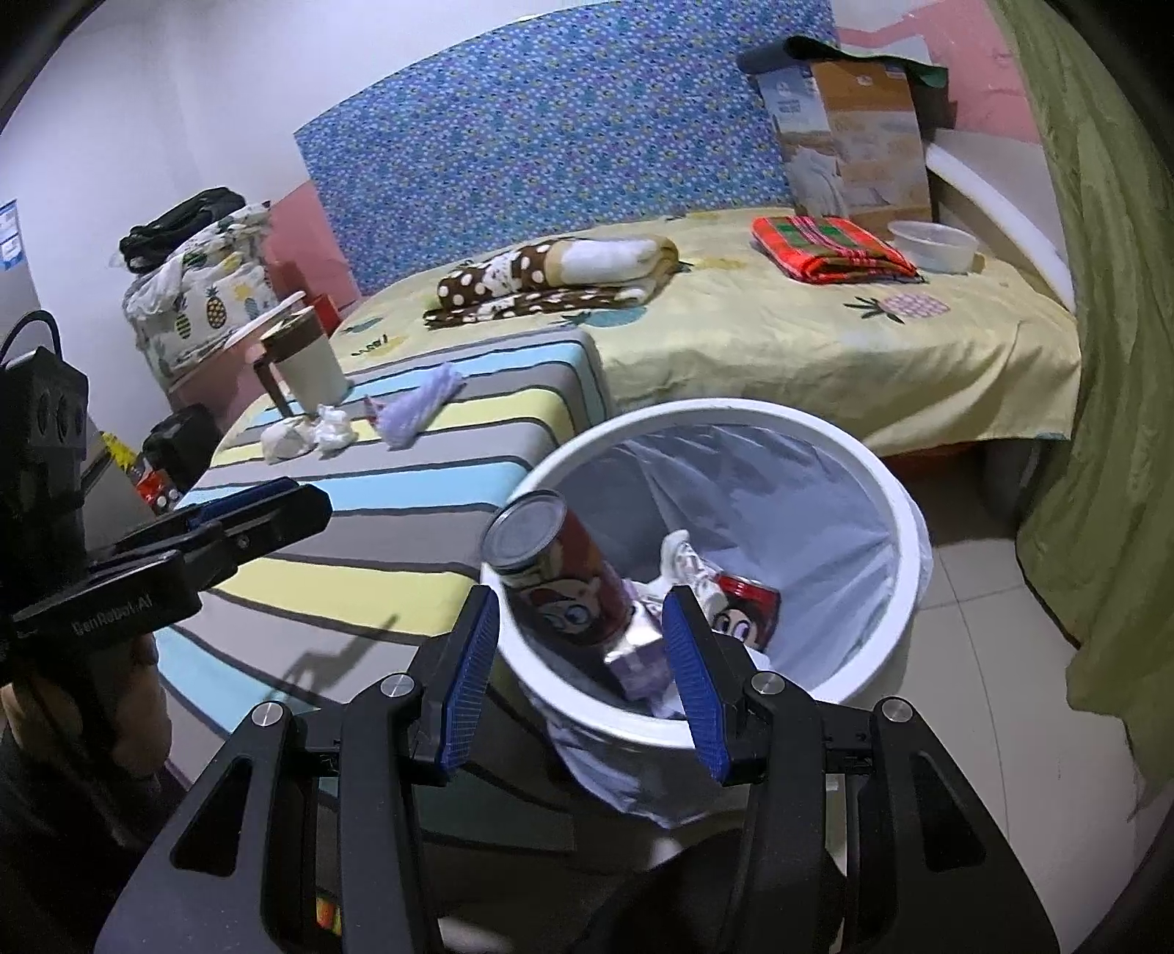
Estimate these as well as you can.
how wide is the can near (560, 584), more than 0.023 m? Format: JSON

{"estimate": true}

Estimate the distance between the camera and the blue patterned headboard near (580, 117). [m] Format: JSON

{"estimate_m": 1.067}

How far does the can near (560, 584) lie from the point of view of this shot? [m] Format: JSON

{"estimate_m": 0.219}

From end to end, how long is the can near (560, 584)? [m] Format: JSON

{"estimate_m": 0.094}

